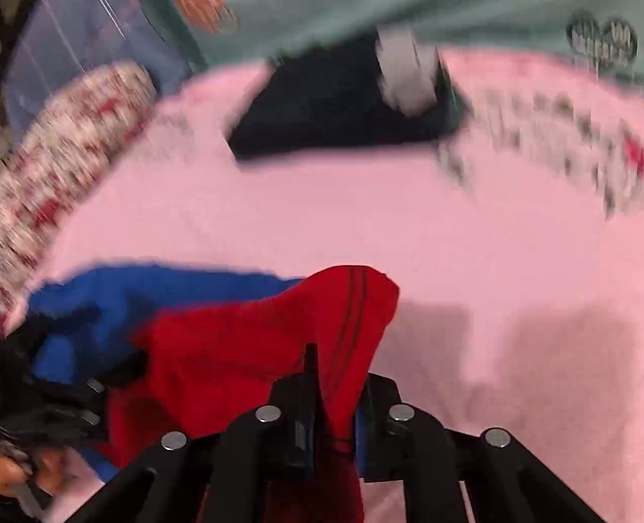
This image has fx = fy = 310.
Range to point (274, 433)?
7 centimeters
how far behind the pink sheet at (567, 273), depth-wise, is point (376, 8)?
23 centimeters
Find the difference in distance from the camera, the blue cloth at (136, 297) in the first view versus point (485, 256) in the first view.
4 centimeters
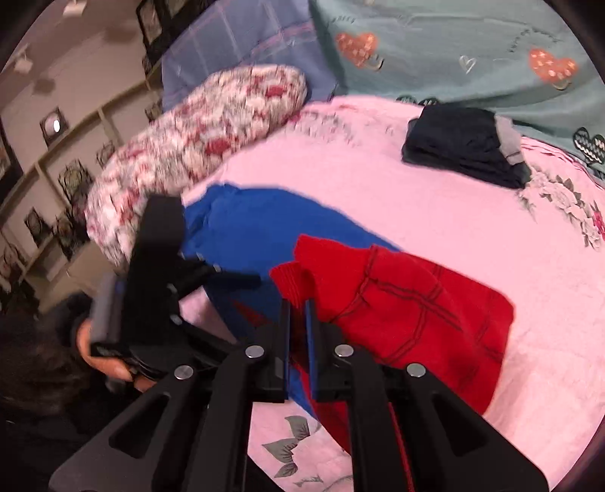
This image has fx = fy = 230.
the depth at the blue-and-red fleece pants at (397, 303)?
14 centimeters
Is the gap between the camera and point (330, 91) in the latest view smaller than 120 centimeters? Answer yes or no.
yes
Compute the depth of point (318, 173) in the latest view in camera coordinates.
43 centimeters
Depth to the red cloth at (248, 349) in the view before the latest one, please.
15 centimeters
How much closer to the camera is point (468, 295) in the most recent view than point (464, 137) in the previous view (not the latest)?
12 centimeters
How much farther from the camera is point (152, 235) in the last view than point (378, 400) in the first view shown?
2 centimeters
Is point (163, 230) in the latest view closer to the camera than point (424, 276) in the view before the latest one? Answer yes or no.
yes
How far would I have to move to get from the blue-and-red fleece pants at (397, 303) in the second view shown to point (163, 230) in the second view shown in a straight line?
15 centimeters
